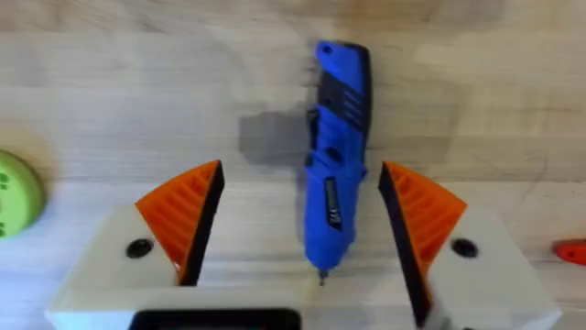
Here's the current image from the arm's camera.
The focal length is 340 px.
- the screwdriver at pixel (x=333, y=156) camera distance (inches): 11.0
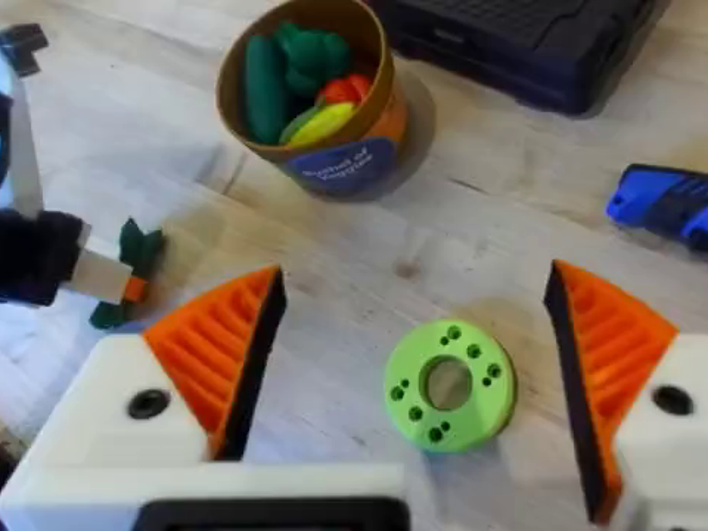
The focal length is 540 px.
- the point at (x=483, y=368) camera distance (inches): 14.0
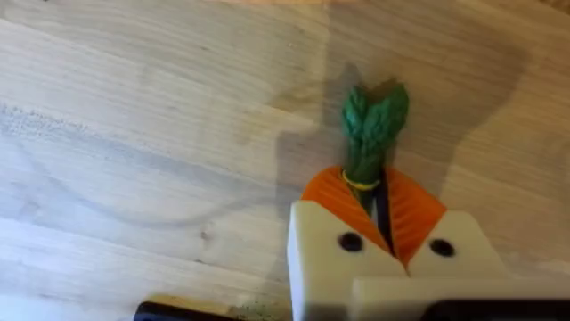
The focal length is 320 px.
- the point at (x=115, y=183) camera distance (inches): 8.2
